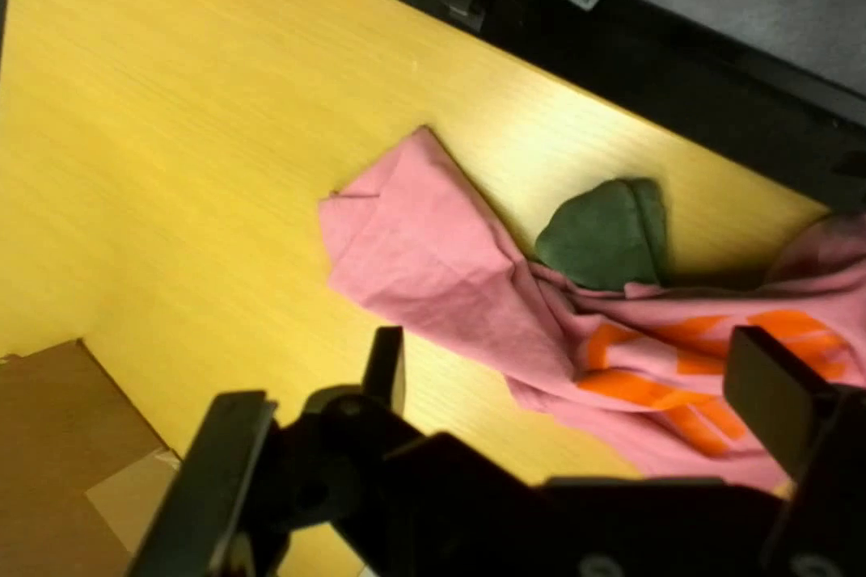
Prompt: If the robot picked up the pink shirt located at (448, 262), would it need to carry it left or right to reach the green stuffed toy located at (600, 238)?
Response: Right.

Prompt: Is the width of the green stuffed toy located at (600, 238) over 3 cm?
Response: Yes.

